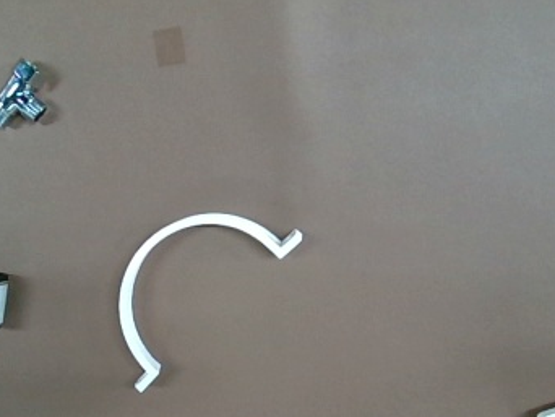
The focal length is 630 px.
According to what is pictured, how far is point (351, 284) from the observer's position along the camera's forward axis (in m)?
0.562

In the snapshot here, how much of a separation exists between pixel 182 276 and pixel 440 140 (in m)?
0.253

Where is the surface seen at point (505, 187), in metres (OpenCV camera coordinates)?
(0.198, -0.017, 0.566)

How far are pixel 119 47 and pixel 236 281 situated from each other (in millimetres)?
221

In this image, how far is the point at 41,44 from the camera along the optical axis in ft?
1.747

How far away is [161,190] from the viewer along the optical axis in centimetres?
54.6

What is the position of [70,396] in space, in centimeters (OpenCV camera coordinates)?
(-19.0, 17.2, 55.0)

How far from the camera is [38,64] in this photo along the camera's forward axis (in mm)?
533

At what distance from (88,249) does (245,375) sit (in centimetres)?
18.1

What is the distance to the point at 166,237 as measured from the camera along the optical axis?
54.9 centimetres

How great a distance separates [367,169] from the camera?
0.557 m

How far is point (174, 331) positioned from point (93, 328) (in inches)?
2.87

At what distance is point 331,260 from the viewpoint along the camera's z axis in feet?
1.836

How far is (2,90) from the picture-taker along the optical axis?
0.532 meters

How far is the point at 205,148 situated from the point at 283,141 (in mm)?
67

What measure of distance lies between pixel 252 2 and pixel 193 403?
1.155ft

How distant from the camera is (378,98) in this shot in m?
0.554

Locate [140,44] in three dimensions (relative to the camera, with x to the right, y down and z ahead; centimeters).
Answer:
(-11.5, -13.5, 53.8)
